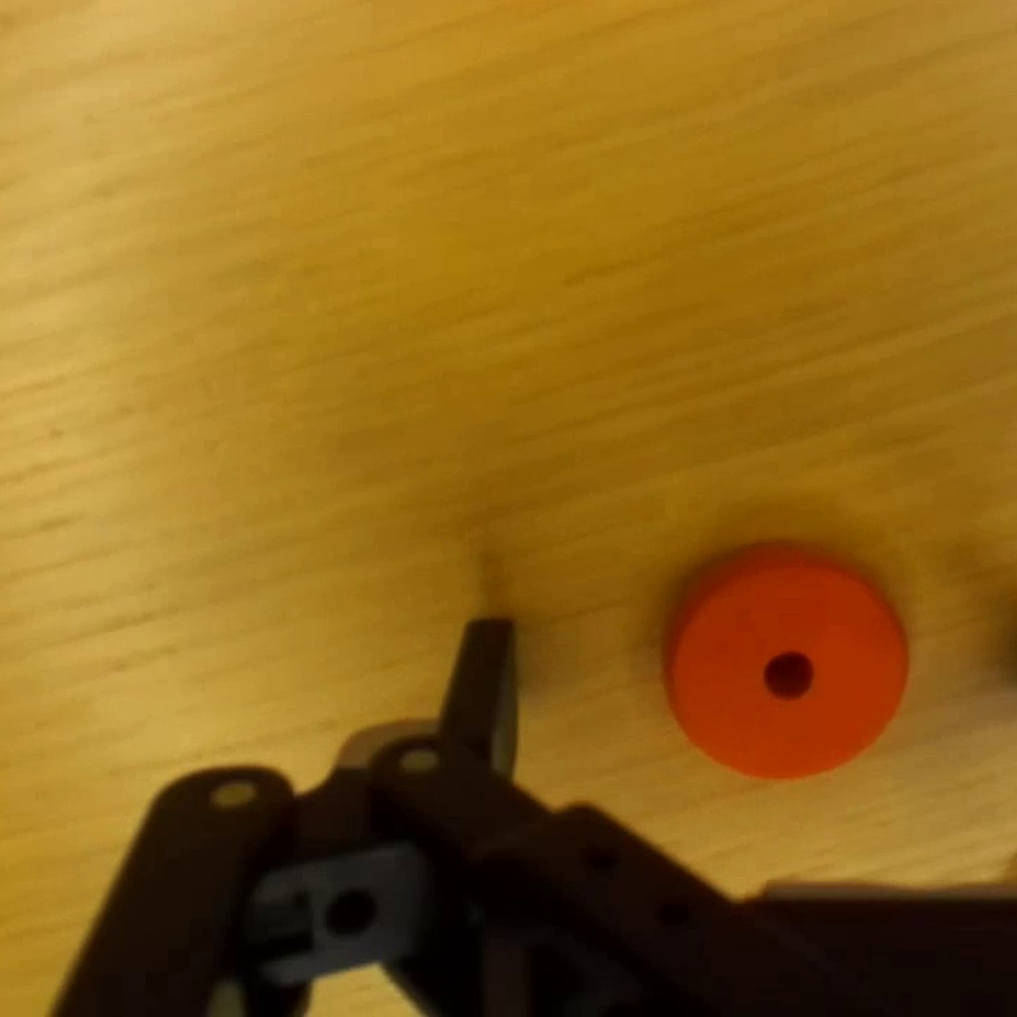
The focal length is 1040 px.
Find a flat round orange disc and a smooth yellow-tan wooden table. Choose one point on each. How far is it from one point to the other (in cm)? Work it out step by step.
Flat round orange disc: pixel (824, 728), depth ≈ 15.7 cm
Smooth yellow-tan wooden table: pixel (259, 212), depth ≈ 14.3 cm
Difference across the image ≈ 10.9 cm
Depth difference = 15.7 - 14.3 = 1.4 cm
Straight-line distance = √(difference across the image² + depth difference²) = √(10.9² + 1.4²) = 11.0 cm
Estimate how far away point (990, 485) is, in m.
0.157
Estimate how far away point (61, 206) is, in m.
0.142
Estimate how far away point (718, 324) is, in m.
0.149
